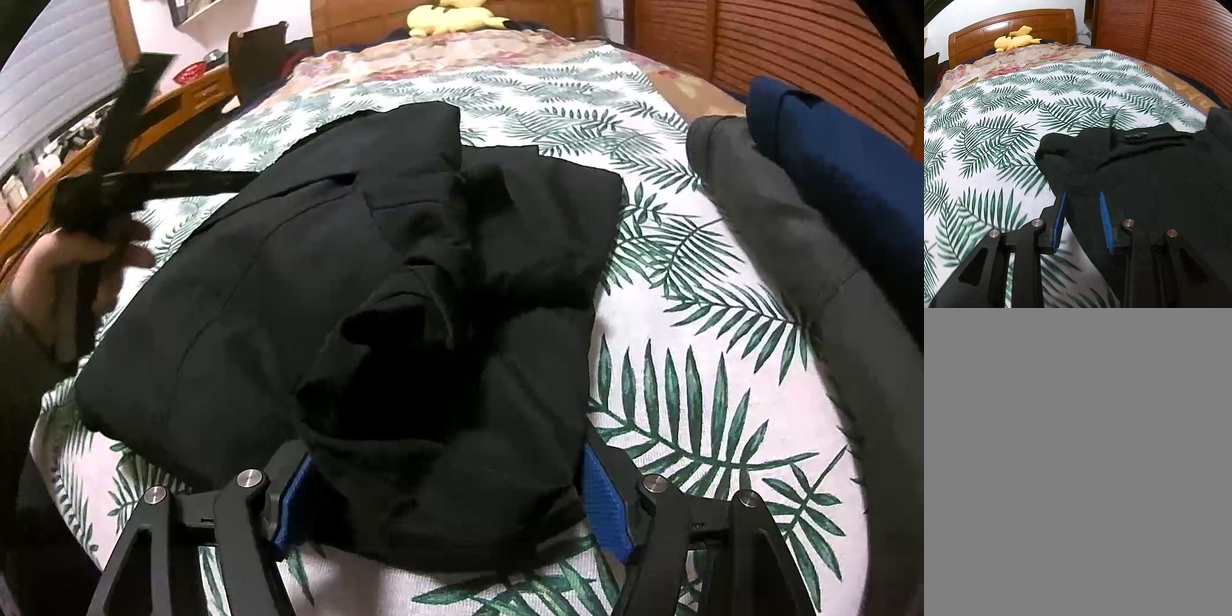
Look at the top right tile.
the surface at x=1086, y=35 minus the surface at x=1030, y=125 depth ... 115.3 cm
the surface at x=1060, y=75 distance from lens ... 47.2 cm
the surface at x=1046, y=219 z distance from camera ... 8.4 cm
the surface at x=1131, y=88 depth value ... 40.2 cm
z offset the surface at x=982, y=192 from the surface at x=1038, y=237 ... 9.9 cm
